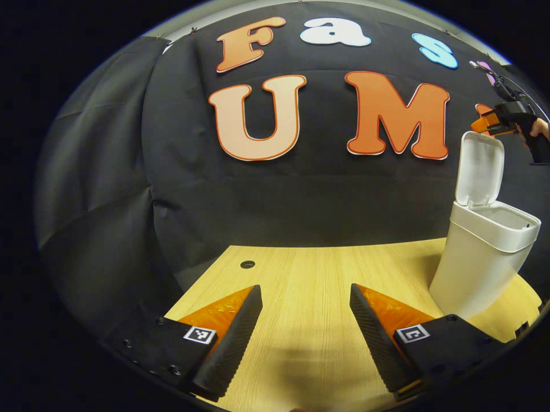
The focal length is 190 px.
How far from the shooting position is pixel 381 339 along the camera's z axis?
0.057 meters

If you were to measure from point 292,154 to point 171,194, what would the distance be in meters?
0.417

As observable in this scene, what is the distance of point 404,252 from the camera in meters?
0.504

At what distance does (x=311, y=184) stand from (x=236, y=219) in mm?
294

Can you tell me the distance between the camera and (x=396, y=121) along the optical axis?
38.0cm

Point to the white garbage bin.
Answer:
(480, 257)

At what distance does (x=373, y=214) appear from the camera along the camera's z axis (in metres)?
0.512

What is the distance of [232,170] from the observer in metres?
0.573

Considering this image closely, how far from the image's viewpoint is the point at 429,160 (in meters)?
0.399

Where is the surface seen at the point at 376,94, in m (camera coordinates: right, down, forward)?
(0.269, -0.370, 0.370)

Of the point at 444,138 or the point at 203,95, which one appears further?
the point at 203,95

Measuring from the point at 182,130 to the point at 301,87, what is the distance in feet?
1.290

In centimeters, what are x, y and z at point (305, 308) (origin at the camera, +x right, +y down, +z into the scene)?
(6.0, 27.3, 36.3)

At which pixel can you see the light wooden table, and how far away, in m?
(306,274), 0.497 m

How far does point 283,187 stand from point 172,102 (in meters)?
0.511

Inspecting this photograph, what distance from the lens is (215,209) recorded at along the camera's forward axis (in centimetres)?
63.0

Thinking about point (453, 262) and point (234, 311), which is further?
point (453, 262)

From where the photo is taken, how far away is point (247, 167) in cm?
55.7

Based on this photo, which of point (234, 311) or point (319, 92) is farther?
point (319, 92)
